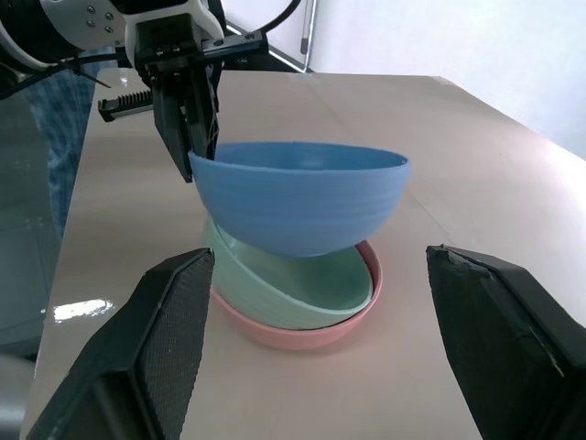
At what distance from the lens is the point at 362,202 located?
0.18 m

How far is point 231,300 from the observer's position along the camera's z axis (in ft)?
0.78

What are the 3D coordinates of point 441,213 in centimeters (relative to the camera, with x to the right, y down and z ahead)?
(18.7, -0.9, 43.5)

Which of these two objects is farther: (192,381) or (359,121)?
(359,121)

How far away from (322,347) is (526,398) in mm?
217

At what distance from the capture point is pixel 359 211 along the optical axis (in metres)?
0.19

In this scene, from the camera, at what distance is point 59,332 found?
255 mm

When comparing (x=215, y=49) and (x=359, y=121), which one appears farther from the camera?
(x=359, y=121)

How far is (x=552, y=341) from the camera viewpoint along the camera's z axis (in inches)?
2.30

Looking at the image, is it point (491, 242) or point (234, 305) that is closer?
point (234, 305)

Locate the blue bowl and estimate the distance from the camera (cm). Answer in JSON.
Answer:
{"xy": [298, 205], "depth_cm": 17.6}

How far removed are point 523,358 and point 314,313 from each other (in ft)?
0.53

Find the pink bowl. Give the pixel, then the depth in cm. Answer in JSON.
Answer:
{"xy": [303, 335], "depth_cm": 23.0}

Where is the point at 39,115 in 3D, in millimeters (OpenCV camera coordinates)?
(-617, -261, 877)

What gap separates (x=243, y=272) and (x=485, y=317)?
165 mm

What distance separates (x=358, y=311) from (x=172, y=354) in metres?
0.18

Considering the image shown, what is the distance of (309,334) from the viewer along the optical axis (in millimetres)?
230

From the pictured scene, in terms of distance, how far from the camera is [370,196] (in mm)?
184

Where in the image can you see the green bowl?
[307,286]

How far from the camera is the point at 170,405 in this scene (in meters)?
0.07
